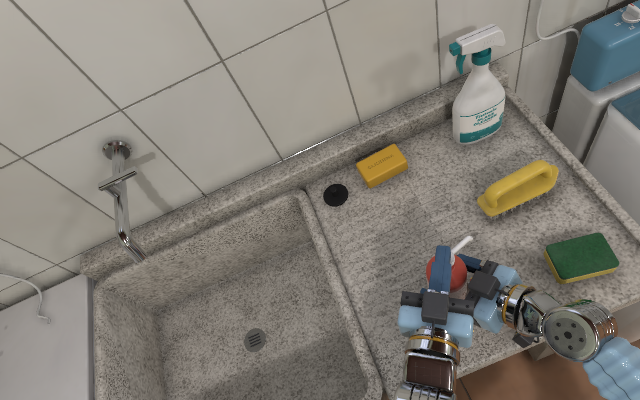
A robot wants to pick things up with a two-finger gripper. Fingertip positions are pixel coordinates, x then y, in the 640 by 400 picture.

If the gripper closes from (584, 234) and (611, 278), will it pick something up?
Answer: Yes

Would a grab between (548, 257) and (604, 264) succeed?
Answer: No

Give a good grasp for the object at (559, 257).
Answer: [[567, 238], [591, 283]]

